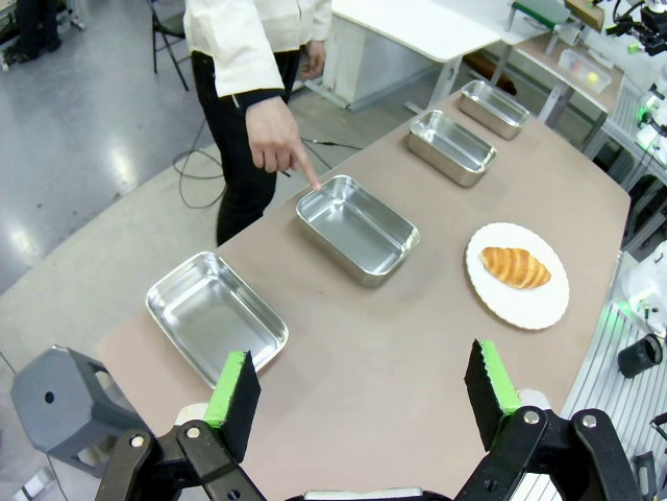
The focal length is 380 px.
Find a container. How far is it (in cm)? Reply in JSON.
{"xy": [359, 229], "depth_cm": 64.2}
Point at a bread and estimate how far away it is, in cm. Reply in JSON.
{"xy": [515, 267], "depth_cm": 60.7}
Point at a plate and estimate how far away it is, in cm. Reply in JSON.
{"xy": [521, 309], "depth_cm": 59.4}
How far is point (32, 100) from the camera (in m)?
2.054
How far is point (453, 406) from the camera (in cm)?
50.2
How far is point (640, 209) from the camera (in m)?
1.913
